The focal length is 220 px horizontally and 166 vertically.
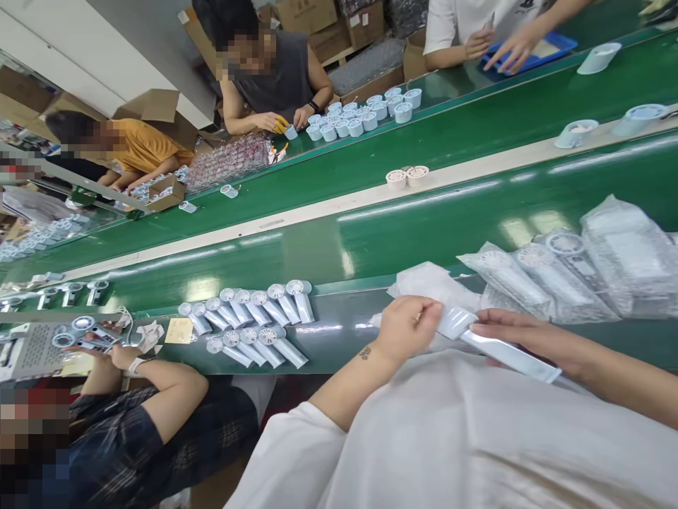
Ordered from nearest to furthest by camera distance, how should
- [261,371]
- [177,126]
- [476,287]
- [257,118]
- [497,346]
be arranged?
1. [497,346]
2. [476,287]
3. [261,371]
4. [257,118]
5. [177,126]

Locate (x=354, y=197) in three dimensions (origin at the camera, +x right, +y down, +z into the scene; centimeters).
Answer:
(4.5, -24.6, 74.1)

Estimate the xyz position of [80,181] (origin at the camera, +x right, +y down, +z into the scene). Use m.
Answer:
(-1.117, -0.420, 0.830)

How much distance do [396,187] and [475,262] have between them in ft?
1.194

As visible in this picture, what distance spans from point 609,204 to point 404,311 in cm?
44.3

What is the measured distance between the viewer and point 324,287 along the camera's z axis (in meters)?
0.647

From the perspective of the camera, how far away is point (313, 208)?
30.82 inches

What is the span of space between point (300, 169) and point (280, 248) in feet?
1.454

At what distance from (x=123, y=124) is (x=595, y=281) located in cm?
188.9

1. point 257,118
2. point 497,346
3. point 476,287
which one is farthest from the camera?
point 257,118

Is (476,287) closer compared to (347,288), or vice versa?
(476,287)

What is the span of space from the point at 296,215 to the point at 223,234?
33.9 centimetres

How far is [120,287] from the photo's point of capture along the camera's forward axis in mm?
943

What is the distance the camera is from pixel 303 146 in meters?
1.005

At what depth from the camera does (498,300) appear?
1.740 feet

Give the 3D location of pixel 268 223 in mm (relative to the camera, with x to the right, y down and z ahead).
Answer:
(-271, -157, 822)

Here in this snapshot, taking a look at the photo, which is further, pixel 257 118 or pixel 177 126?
pixel 177 126

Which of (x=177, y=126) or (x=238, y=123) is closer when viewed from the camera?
(x=238, y=123)

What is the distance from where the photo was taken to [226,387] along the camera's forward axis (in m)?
0.747

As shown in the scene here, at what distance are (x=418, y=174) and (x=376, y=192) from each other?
0.130 m

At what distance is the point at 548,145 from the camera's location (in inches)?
25.22

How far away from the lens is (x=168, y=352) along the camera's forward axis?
2.402 ft

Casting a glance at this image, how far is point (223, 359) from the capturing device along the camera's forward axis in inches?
25.54
